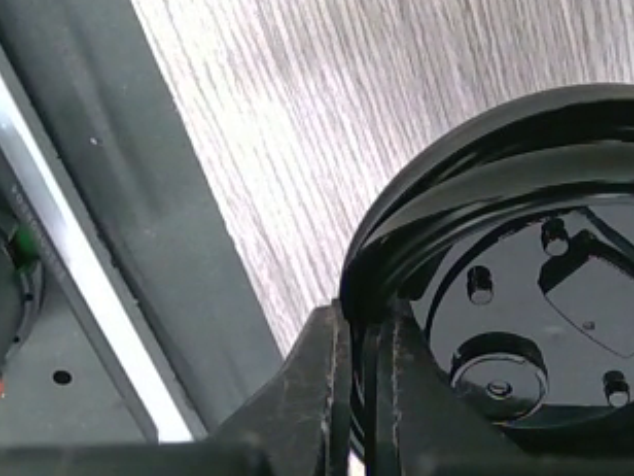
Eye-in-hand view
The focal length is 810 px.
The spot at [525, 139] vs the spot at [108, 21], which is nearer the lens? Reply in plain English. Depth-wise, of the spot at [525, 139] and the spot at [108, 21], the nearer is the spot at [525, 139].
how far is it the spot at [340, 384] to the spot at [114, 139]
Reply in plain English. Straight-line distance, the spot at [340, 384] to the spot at [114, 139]: 17.4 cm.
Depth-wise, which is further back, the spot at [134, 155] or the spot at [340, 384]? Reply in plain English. Measured from the camera, the farther of the spot at [134, 155] and the spot at [340, 384] is the spot at [134, 155].
